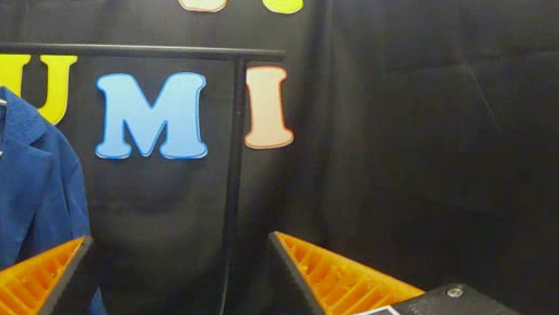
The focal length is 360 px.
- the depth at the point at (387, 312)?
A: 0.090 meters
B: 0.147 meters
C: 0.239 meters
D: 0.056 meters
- A
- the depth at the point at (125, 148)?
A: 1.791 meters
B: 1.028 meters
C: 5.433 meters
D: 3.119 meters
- B
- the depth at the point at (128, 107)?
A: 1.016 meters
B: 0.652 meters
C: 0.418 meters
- A
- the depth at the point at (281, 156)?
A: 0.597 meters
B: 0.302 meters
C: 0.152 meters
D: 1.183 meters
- D
